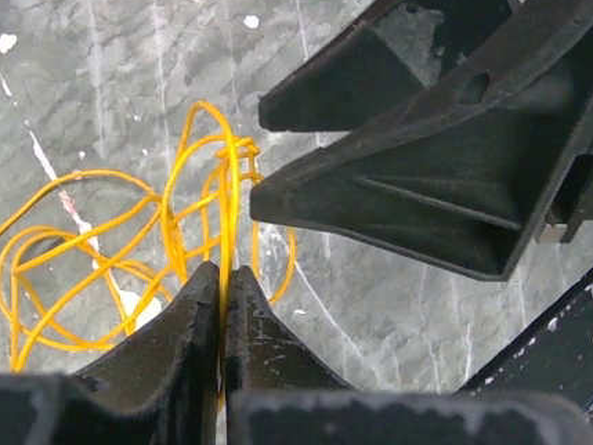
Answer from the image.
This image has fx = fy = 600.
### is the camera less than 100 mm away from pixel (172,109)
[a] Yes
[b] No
b

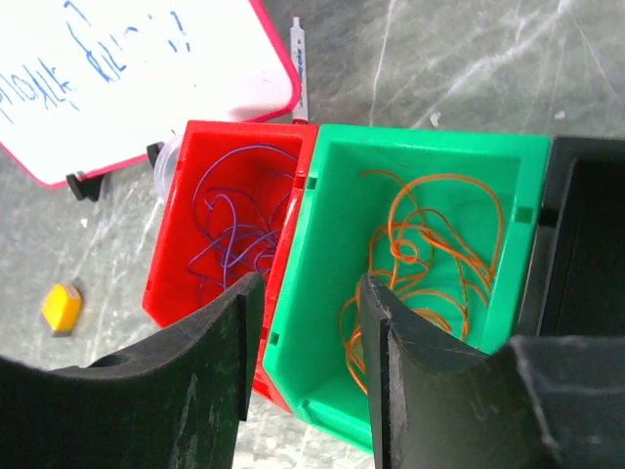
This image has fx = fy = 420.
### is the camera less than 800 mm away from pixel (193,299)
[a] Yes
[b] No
a

